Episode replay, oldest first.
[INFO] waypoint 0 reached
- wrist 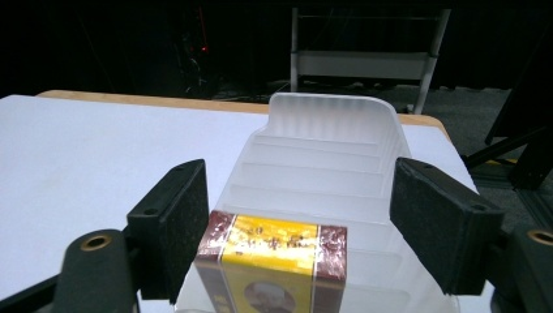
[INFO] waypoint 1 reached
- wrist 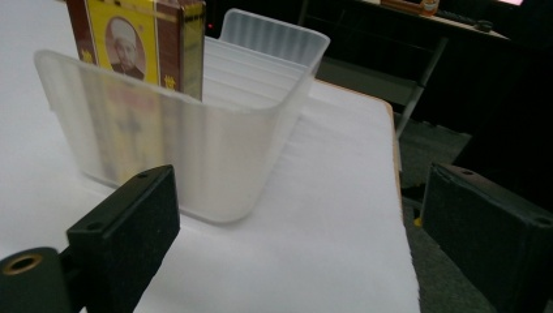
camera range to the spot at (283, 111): 0.15 m.
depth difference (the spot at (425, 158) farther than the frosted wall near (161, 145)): 1.53 m.
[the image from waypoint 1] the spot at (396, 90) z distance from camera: 1.64 m.
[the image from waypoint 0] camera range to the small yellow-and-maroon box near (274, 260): 0.11 m.
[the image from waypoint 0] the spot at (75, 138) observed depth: 0.41 m.
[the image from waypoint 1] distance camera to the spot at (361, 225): 0.22 m.
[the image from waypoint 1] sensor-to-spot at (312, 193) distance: 0.24 m.
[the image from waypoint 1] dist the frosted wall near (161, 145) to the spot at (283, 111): 0.07 m.
